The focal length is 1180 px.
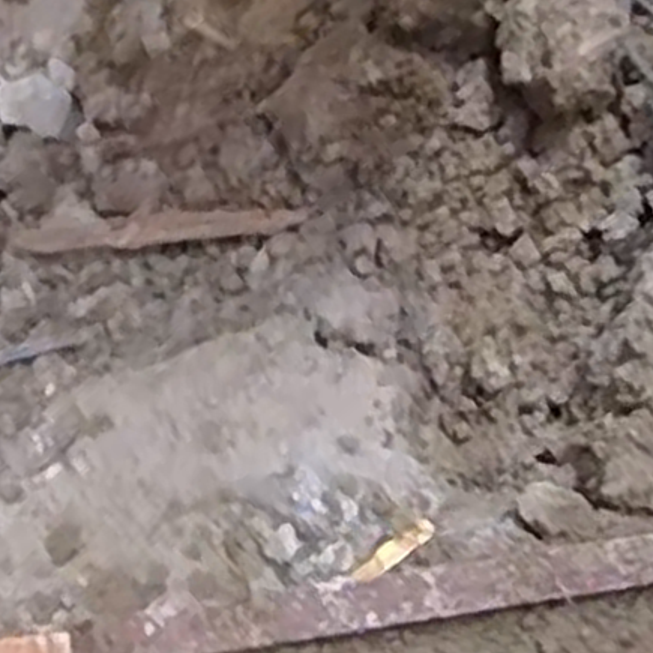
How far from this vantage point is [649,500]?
673 mm

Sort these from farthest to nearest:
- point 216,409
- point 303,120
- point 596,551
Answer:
1. point 303,120
2. point 216,409
3. point 596,551

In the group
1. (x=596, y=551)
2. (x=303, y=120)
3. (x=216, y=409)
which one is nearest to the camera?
(x=596, y=551)

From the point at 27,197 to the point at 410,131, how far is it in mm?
266

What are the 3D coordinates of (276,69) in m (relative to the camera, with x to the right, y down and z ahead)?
(-0.035, -0.182, 0.854)

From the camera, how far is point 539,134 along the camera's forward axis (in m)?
0.812

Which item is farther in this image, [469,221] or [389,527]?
[469,221]

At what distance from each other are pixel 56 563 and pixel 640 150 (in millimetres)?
462

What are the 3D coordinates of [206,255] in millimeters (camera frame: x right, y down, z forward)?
(-83, -48, 824)

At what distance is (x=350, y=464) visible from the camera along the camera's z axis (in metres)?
0.711

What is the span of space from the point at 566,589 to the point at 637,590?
0.047 m

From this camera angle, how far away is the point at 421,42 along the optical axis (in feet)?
2.743

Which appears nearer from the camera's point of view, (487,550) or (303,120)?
(487,550)

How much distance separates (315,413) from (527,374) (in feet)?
0.540

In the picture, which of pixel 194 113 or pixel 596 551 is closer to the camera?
pixel 596 551

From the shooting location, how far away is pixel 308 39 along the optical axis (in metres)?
0.863

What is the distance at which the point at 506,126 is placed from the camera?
2.689ft

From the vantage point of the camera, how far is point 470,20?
0.811 meters

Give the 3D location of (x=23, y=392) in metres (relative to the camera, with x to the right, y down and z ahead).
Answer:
(-0.191, 0.042, 0.749)

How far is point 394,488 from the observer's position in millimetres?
705

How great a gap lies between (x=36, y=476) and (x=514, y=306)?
339 mm

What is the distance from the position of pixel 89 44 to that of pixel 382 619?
48.3cm

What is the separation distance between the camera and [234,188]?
2.741ft
